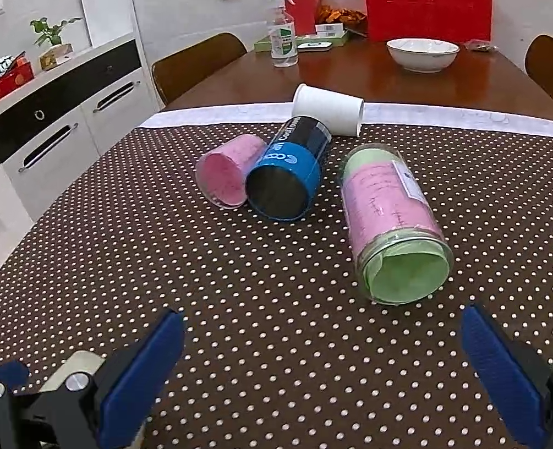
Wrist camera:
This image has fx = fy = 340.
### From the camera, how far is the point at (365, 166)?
276 millimeters

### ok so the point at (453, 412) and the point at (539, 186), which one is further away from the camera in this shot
the point at (539, 186)

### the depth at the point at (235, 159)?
335 millimeters

